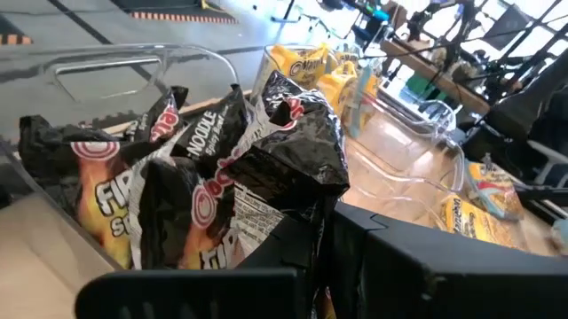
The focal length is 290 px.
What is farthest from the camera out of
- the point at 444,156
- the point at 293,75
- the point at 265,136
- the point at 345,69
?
the point at 444,156

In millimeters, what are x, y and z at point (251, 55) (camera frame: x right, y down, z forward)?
(-333, -1019, 2724)

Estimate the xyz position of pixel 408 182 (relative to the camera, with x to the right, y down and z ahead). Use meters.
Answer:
(0.221, 0.037, 0.519)

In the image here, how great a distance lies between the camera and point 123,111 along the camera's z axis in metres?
1.476

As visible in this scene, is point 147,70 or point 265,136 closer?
point 265,136

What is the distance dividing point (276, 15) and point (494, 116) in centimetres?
375.4

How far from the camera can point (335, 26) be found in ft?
11.873

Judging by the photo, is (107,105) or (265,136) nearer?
(265,136)

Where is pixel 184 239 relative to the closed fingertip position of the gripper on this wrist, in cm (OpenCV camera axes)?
(-6.3, 2.1, 4.0)

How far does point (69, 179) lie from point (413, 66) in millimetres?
1852

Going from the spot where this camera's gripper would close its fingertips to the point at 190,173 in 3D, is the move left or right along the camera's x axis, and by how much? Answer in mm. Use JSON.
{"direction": "left", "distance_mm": 64}

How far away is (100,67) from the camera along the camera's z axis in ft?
5.442

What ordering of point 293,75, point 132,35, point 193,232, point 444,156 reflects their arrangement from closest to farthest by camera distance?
point 193,232
point 293,75
point 444,156
point 132,35

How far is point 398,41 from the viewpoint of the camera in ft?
5.781

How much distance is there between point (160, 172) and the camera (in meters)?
0.147

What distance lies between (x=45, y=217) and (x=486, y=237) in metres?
0.509

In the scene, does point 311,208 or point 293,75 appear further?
point 293,75

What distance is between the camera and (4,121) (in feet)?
3.737

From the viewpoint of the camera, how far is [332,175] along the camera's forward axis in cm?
8.2

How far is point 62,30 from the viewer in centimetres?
175.6

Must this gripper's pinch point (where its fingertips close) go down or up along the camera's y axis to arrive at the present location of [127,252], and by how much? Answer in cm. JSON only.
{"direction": "down", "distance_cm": 3.4}

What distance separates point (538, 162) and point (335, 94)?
57.4cm

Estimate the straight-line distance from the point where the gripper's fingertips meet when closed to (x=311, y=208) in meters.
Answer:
0.019

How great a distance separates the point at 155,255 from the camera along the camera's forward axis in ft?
0.472

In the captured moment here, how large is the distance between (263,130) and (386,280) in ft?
0.204

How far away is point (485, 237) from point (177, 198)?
1.459 feet

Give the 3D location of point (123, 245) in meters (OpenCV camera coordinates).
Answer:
(-0.096, 0.049, 0.168)
